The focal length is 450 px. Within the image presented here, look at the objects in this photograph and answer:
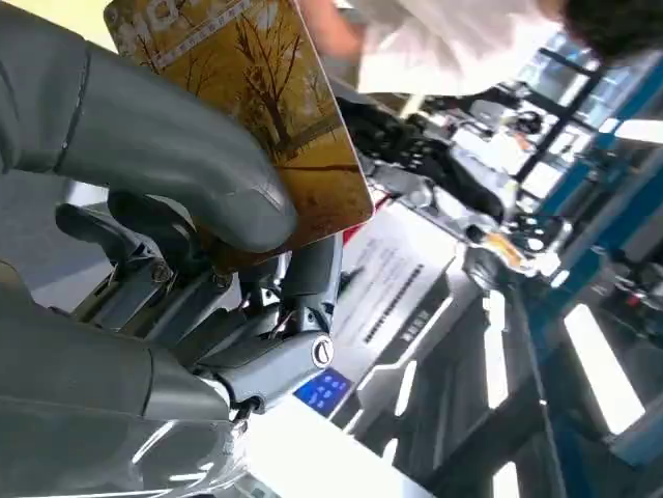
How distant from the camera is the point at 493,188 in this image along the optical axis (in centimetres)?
203.6

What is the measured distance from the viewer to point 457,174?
206.0 centimetres

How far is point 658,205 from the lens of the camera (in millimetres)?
3869

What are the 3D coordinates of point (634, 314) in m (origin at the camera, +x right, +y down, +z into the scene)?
(1.411, 0.309, 2.211)

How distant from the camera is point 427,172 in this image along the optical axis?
2.05 metres

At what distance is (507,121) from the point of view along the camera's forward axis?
4.19 metres

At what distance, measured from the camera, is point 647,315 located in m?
2.15

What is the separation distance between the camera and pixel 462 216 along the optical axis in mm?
1924

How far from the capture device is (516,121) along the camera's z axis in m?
4.22

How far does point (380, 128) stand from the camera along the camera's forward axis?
225.5cm
